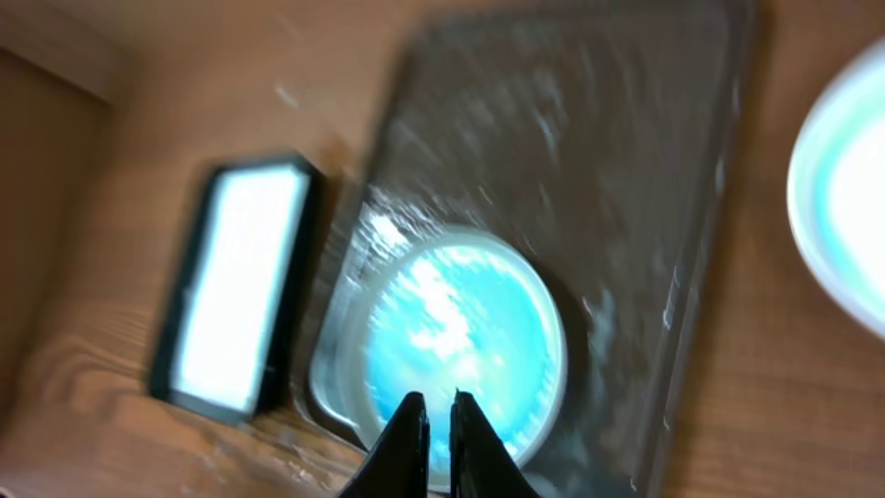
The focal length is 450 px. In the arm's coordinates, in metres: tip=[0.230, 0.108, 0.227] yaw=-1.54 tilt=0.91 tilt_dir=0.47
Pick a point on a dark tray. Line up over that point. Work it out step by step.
Dark tray: at (555, 133)
Where the gripper would land: (612, 416)
Error right in the image ≈ -0.015 m
Error up in the image ≈ 0.209 m
Image right, in the arm's axes = (cos(yaw), sin(yaw)) = (cos(-1.54), sin(-1.54)) = (0.031, -1.000)
Image up, in the arm's axes = (-sin(yaw), cos(yaw)) = (1.000, 0.031)
Move = error right * image right + error up * image up = -0.015 * (0.031, -1.000) + 0.209 * (1.000, 0.031) = (0.209, 0.021) m
Goal = tip + move = (0.230, 0.108) + (0.209, 0.021) = (0.439, 0.129) m
Length of the move = sqrt(0.209^2 + 0.021^2) = 0.210 m
Lined up already (within 0.02 m)? 0.210 >= 0.02, so no
